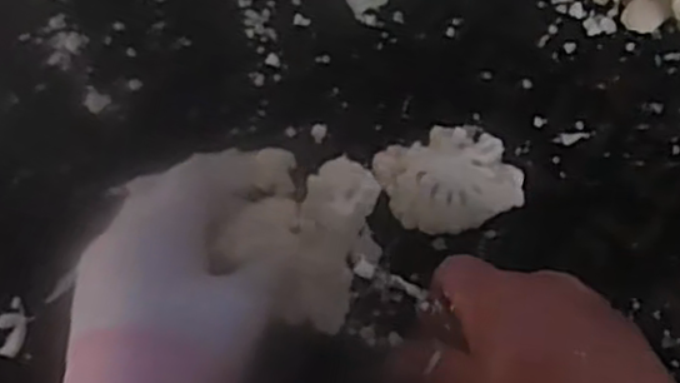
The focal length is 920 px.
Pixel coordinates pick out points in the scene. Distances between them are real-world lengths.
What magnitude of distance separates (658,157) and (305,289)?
187 millimetres

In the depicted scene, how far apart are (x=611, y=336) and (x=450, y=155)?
131mm

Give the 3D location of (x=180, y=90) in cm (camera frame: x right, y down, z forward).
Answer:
(-8.0, -5.2, 48.2)

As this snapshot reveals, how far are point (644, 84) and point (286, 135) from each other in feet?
0.606

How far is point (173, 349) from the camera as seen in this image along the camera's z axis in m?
0.342

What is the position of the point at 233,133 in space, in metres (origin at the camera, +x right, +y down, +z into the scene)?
(-0.052, -0.029, 0.472)

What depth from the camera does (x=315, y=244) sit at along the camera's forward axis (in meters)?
0.411

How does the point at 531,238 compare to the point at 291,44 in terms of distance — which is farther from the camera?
the point at 291,44

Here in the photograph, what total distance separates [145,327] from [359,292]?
12.3 cm

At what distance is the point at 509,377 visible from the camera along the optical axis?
0.316 metres

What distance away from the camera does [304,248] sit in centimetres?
41.1

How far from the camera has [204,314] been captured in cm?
35.6

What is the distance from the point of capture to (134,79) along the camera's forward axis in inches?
19.15

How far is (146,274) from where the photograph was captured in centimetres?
35.5

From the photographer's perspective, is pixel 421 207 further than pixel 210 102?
No

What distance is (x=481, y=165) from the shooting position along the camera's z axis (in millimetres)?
421

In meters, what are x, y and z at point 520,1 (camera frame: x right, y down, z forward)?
(0.096, -0.101, 0.479)

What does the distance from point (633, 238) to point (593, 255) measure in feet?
0.073

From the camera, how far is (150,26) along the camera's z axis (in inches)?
19.46
